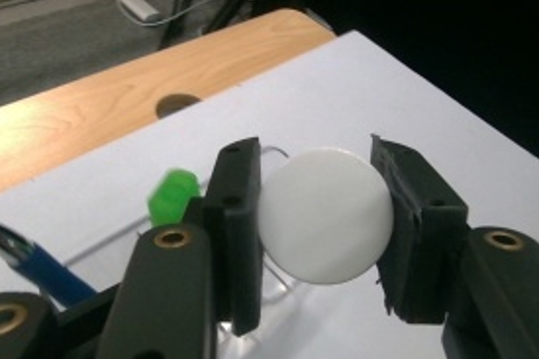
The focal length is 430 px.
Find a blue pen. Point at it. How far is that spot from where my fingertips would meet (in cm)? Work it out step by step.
Where the fingertips would meet: at (304, 197), depth: about 10.8 cm
Blue pen: at (34, 261), depth: about 14.3 cm
Ahead = object depth - fingertip depth = 14.3 - 10.8 = 3.5 cm
Right of the fingertips: about -9.0 cm
Down from the fingertips: about 2.0 cm
Distance = sqrt(ahead^2 + right^2 + down^2) = sqrt(3.5^2 + (-9.0)^2 + 2.0^2) = 9.9 cm
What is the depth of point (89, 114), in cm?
37.0
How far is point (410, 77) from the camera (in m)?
0.480
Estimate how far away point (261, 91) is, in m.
0.410
